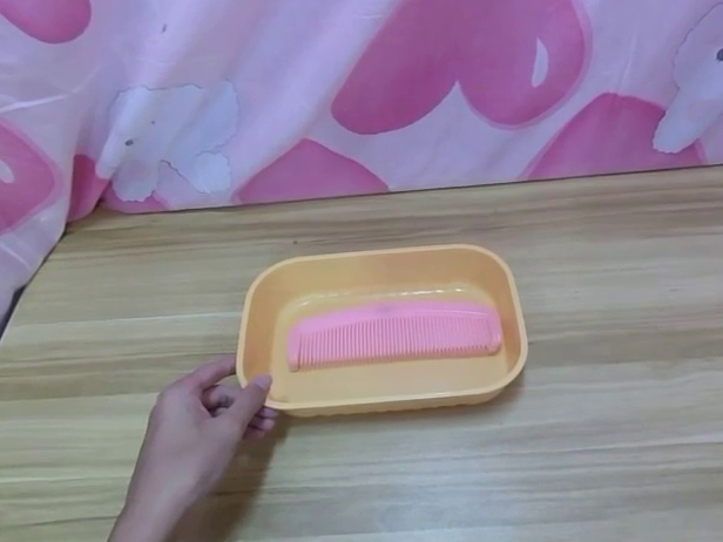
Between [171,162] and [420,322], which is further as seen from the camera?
[171,162]

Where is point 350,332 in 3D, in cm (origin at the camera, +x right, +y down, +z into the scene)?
(-1.0, 6.4, 51.4)

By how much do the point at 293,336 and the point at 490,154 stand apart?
0.305 metres

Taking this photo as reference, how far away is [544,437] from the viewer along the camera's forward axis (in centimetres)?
45.8

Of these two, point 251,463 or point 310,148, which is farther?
point 310,148

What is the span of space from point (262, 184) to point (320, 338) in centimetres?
21.8

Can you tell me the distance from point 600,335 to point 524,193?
21.7cm

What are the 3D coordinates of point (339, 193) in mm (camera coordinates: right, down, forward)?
(-26, -101, 641)

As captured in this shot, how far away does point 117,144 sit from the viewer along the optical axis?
566 mm

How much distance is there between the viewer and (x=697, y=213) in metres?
0.563

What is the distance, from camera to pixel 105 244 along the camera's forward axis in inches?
25.77

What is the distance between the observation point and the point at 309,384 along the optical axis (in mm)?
507

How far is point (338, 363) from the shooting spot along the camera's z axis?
0.512m

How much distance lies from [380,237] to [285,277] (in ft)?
0.407

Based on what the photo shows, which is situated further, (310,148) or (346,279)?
(310,148)

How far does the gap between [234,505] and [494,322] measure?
0.276 m

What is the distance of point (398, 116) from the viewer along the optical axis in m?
0.560

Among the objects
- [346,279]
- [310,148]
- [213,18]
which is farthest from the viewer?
[310,148]

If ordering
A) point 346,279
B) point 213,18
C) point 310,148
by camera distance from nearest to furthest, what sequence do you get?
point 213,18 < point 346,279 < point 310,148

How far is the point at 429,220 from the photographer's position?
0.627 m

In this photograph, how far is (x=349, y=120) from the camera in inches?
22.13

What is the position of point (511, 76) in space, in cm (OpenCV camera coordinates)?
(14.7, -21.2, 52.0)

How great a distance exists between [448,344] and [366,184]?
24.1 centimetres
